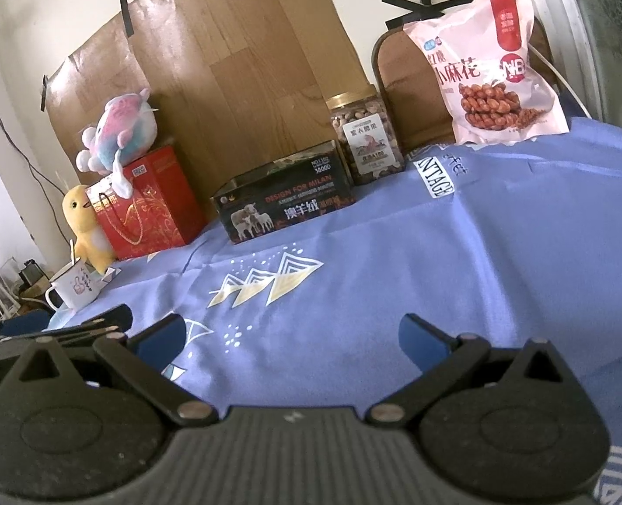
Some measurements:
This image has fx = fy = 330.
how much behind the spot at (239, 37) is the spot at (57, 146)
0.155m
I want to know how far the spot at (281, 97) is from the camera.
0.562m
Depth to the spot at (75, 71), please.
0.542m
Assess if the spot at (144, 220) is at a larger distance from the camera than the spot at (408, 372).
yes
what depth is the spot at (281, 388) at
0.224m
